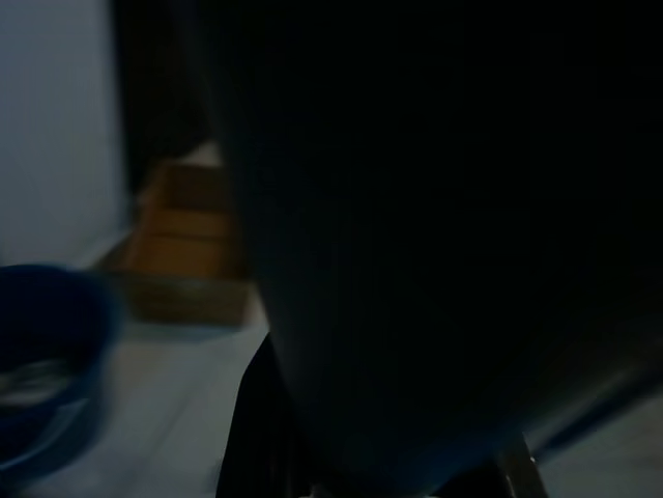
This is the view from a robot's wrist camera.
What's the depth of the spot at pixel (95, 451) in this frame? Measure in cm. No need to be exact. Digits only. 82
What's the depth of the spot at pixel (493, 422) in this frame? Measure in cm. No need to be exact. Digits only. 7
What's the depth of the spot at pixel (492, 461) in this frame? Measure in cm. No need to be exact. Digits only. 7
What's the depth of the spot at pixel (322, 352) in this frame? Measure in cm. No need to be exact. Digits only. 7
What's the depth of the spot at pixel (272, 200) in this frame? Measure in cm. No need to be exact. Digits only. 7
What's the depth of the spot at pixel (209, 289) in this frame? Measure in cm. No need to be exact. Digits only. 95
